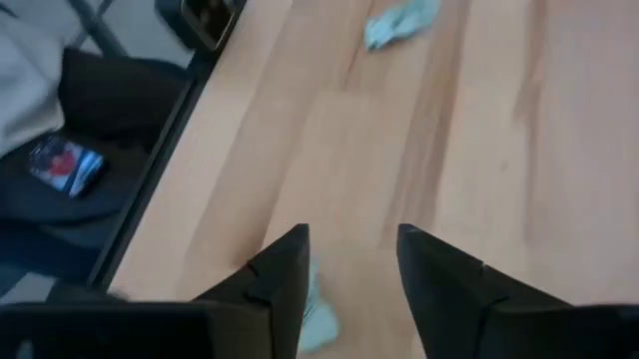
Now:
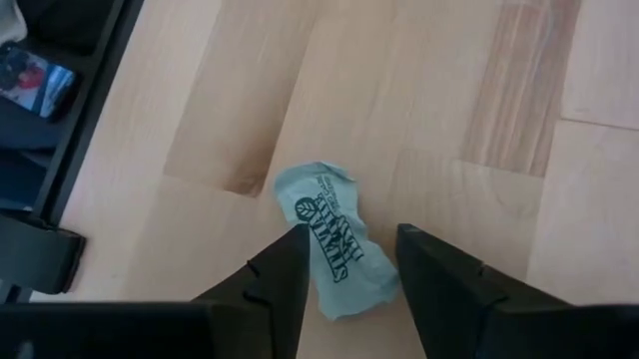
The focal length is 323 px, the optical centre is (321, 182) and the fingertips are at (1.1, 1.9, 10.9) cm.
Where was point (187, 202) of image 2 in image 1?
[202, 276]
